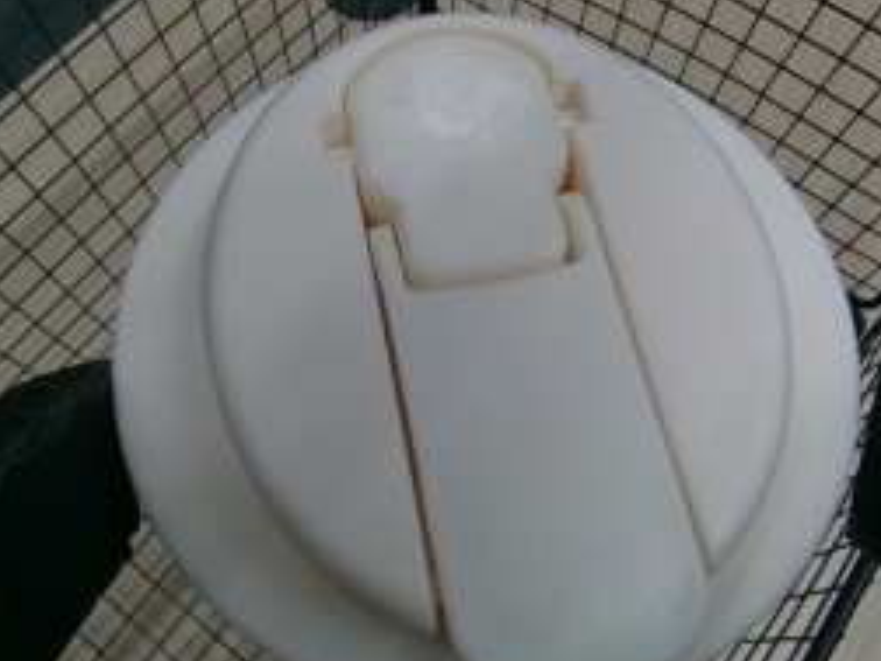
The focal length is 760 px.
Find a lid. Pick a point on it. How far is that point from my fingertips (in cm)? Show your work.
Where the fingertips would meet: pixel (491, 386), depth ≈ 11.4 cm
Lid: pixel (494, 337), depth ≈ 6.9 cm
Ahead = object depth - fingertip depth = 6.9 - 11.4 = -4.5 cm
Right of the fingertips ≈ -0.3 cm
Down from the fingertips ≈ -0.7 cm
Total distance = √(ahead² + right² + down²) = √((-4.5)² + (-0.3)² + (-0.7)²) = 4.6 cm
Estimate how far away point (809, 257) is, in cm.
8.3
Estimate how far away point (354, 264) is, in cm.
7.2
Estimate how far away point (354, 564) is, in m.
0.063
